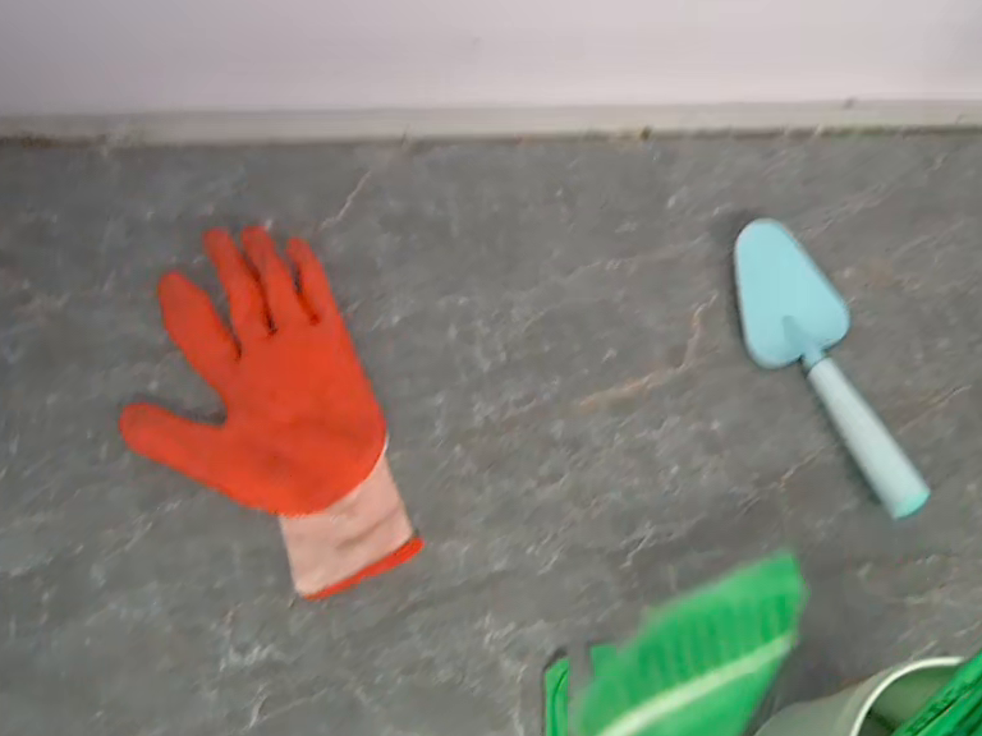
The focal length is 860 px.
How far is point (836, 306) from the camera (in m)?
0.57
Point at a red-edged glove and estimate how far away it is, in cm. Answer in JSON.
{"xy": [293, 455], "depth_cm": 49.4}
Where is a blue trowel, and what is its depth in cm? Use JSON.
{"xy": [795, 316], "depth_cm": 56.7}
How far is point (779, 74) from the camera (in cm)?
62.2
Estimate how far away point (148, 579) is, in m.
0.47
